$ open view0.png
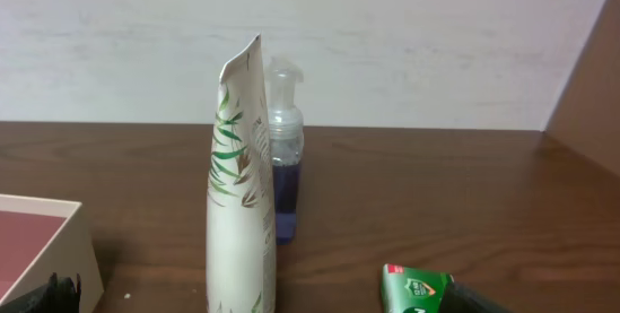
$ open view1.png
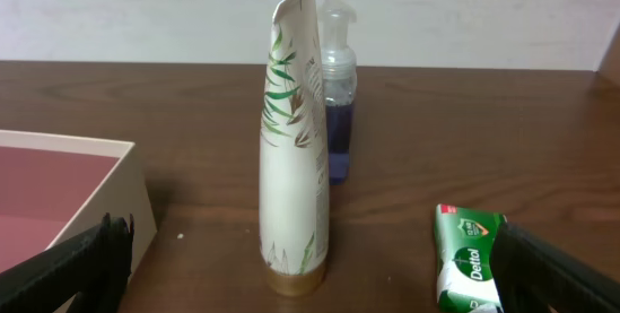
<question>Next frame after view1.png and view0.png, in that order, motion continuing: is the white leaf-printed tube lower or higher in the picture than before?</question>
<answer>Lower.</answer>
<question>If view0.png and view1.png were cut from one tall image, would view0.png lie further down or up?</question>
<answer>Up.</answer>
